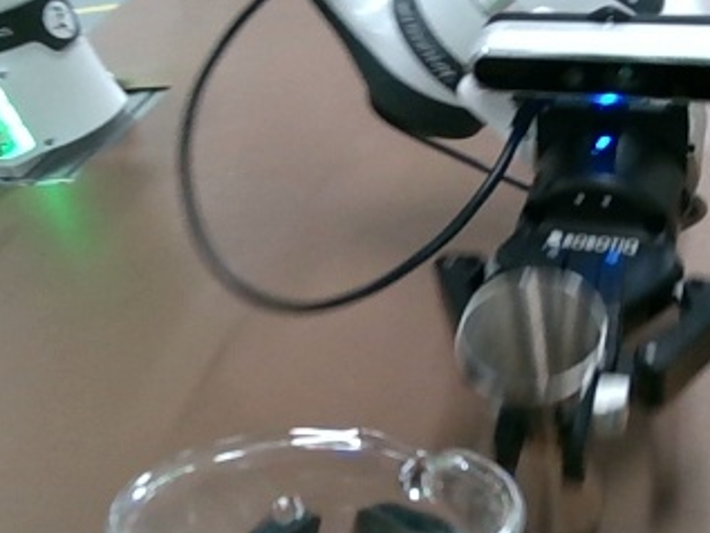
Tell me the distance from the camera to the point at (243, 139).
82.4 centimeters
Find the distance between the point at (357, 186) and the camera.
69.8 centimeters
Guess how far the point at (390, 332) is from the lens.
54.7 centimeters
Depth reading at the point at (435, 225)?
62.8 centimeters
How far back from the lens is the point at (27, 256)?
74.8 centimeters
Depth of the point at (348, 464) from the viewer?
14.5 centimeters
